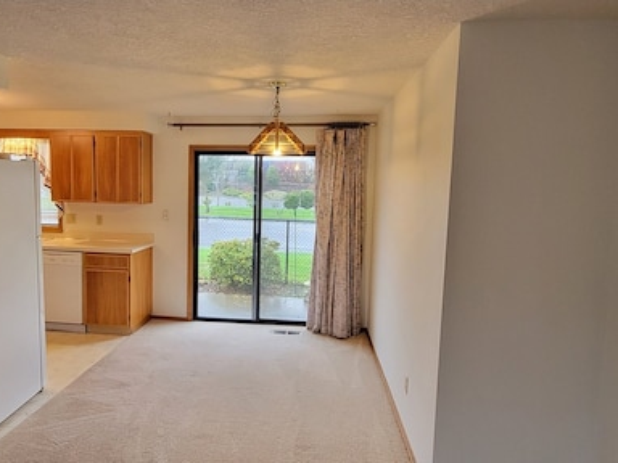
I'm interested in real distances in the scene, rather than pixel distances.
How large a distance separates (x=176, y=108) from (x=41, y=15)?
2.56m

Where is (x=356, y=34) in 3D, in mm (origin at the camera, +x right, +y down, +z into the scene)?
(212, -915, 2256)

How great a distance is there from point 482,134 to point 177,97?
2.58 m

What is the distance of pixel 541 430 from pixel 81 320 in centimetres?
409

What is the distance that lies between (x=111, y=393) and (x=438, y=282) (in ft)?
8.09

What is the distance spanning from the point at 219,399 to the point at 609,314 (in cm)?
240

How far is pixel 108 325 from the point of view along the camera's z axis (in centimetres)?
465

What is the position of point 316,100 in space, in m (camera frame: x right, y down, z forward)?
(0.05, -1.11, 4.08)

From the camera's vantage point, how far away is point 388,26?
7.06 feet

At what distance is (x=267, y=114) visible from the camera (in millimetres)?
4806

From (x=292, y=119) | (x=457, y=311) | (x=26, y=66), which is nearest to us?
(x=457, y=311)

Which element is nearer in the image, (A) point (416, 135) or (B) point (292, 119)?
(A) point (416, 135)

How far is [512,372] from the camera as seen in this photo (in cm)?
228

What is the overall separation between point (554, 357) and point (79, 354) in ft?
12.0

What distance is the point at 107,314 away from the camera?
463 centimetres

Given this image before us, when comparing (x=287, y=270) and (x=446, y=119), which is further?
(x=287, y=270)

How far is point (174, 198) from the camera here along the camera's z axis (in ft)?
16.9

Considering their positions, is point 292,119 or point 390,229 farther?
point 292,119

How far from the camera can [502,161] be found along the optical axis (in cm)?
219

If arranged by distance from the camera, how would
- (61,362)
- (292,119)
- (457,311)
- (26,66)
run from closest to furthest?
(457,311) < (26,66) < (61,362) < (292,119)

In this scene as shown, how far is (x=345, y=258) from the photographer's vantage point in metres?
4.91

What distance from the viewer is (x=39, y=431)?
277 centimetres

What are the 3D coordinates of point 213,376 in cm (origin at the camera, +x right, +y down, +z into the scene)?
(-77, 116, 375)
